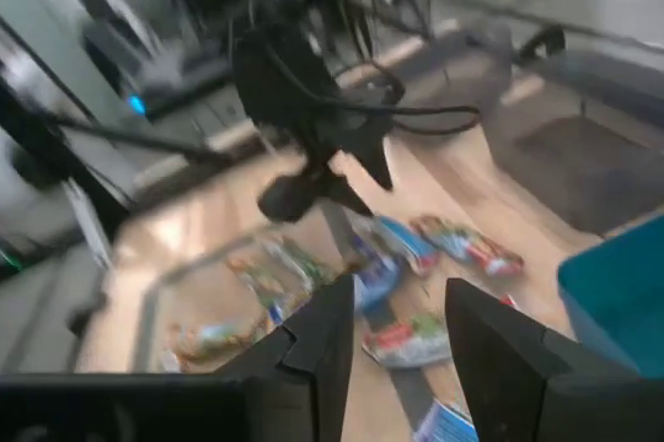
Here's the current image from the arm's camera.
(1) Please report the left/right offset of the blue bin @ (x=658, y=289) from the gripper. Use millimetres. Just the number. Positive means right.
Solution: 213
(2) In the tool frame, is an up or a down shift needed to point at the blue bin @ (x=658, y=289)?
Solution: down
